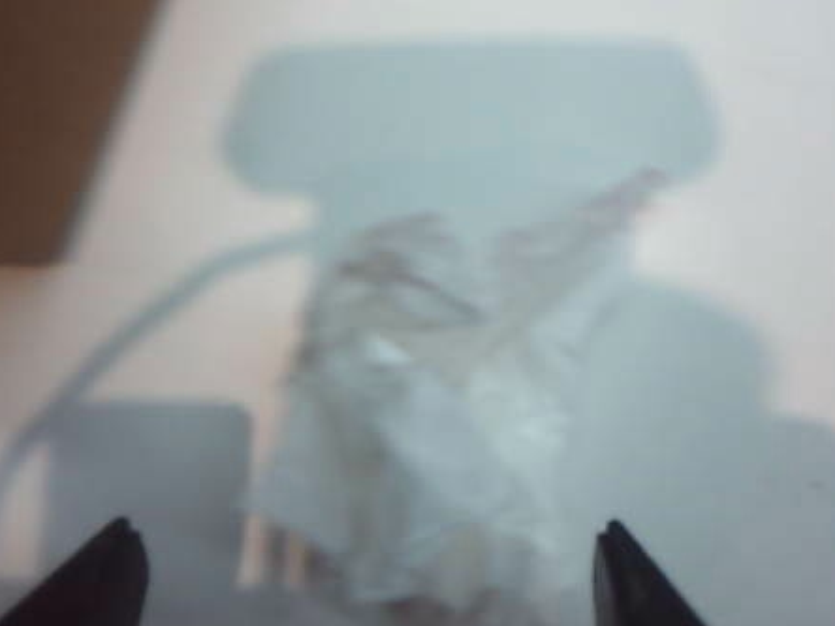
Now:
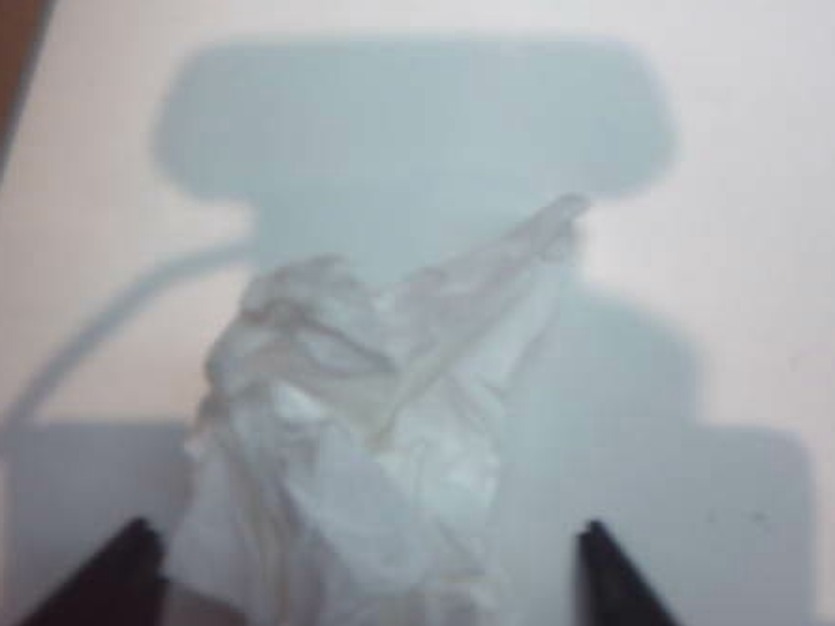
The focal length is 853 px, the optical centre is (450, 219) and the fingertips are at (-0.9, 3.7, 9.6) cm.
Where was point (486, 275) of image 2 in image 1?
[572, 238]
